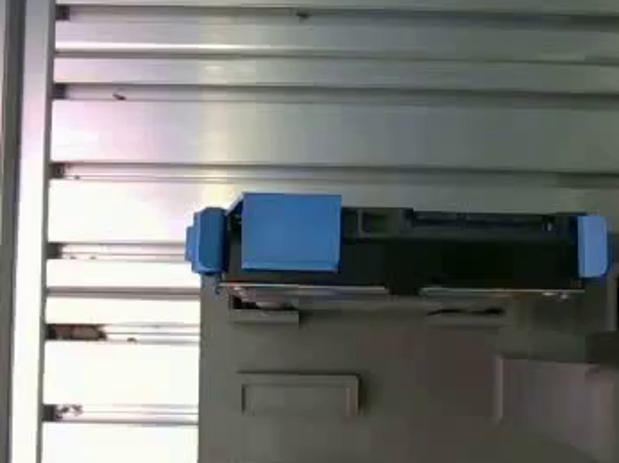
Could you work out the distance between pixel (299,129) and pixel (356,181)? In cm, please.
Roughly 3.8 centimetres
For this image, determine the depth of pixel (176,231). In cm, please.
Roughly 35.0 centimetres
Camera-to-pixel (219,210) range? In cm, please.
Roughly 18.6 centimetres
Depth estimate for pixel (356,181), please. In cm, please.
Roughly 35.4 centimetres
